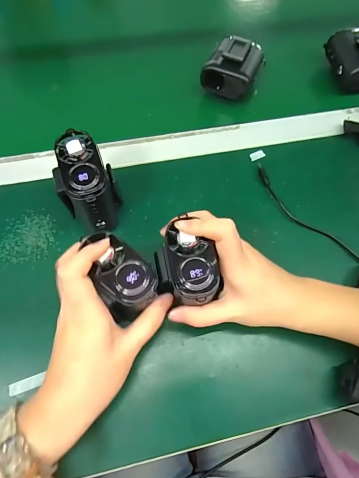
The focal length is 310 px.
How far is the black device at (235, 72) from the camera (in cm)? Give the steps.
Edges: (245, 38), (218, 96)
True span ≈ 8.7 cm
Apparent span = √((245 - 218)² + (96 - 38)²) = 64 px
Depth = focal length · true span / apparent span = 310 · 8.7 / 64 = 42.1 cm
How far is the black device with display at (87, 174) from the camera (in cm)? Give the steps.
Edges: (67, 129), (101, 231)
True span ≈ 10.7 cm
Apparent span = √((101 - 67)² + (231 - 129)²) = 108 px
Depth = focal length · true span / apparent span = 310 · 10.7 / 108 = 30.7 cm
